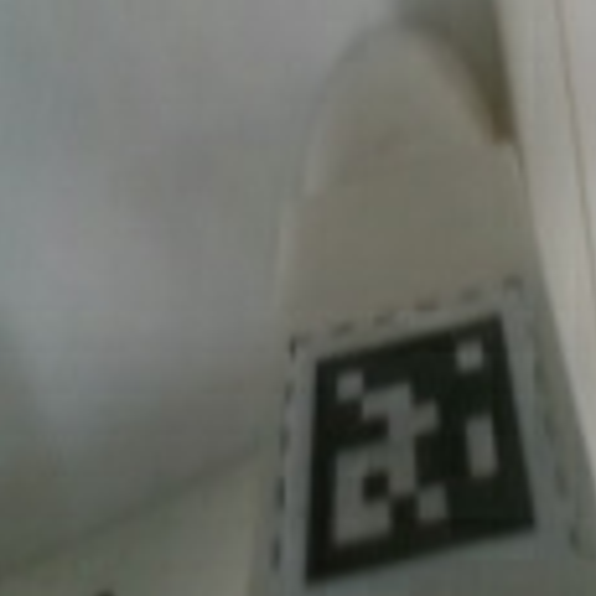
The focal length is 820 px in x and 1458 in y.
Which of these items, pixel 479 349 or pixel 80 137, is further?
pixel 80 137

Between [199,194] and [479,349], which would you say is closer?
[479,349]

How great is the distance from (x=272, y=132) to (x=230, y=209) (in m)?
0.011

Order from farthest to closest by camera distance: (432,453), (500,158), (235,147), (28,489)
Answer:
(28,489)
(235,147)
(500,158)
(432,453)

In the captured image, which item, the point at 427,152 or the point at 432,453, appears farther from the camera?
the point at 427,152

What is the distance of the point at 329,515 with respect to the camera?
7.8 centimetres

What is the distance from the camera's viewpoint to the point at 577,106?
104 millimetres

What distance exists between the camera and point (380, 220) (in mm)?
105

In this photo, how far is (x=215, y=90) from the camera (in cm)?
13.7

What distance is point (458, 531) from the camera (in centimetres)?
7.3

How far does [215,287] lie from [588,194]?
0.067 m

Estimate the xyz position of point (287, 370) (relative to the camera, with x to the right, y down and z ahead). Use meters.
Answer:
(-0.001, 0.004, 0.091)

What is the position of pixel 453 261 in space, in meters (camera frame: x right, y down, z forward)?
(0.018, -0.002, 0.096)

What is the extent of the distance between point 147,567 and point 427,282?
0.073 m

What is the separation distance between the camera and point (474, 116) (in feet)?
0.392

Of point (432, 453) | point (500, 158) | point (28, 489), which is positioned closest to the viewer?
point (432, 453)

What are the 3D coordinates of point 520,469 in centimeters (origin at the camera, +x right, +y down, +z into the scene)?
(2.1, 0.9, 7.5)

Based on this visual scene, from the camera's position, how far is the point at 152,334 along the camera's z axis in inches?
5.90

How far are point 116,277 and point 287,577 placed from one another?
80 millimetres

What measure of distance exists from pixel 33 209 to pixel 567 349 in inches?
3.51

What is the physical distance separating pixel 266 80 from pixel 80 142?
31 mm

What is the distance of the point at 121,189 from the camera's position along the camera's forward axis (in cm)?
14.3

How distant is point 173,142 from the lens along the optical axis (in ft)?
0.460
